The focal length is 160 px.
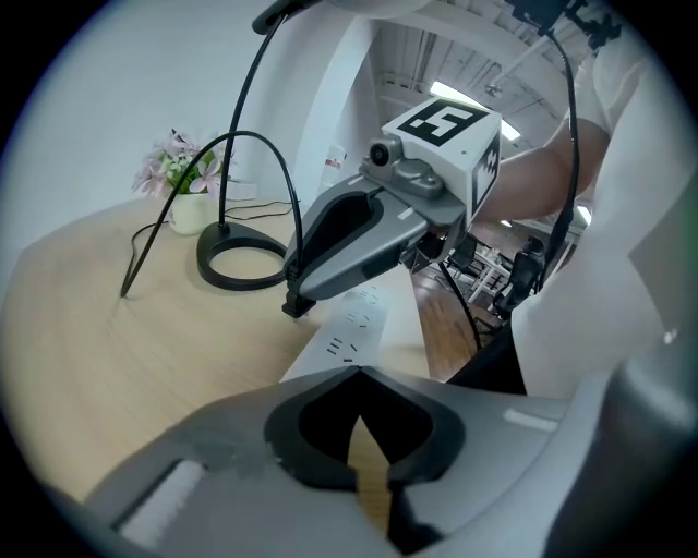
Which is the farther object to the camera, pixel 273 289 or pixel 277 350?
pixel 273 289

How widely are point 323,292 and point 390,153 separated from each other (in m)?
0.12

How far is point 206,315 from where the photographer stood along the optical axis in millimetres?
139

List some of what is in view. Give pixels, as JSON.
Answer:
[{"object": "strip", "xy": [356, 322]}]

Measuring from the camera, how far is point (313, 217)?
0.437ft

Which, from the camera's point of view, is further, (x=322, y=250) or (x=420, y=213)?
(x=322, y=250)

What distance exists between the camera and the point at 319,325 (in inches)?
7.39

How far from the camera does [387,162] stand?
0.374ft

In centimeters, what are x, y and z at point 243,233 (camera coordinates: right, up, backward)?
(-19.6, 8.7, -26.3)

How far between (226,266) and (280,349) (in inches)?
6.02

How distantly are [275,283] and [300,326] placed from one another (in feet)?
0.25

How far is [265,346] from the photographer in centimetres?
14.3

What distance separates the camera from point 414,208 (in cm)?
10.8

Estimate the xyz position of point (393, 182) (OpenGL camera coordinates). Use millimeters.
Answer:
(34, 80, -119)

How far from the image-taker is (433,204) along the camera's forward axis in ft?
0.35

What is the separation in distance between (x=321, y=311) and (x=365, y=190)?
149 millimetres

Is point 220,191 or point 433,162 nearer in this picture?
point 433,162

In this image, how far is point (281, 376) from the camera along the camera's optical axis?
0.414 feet
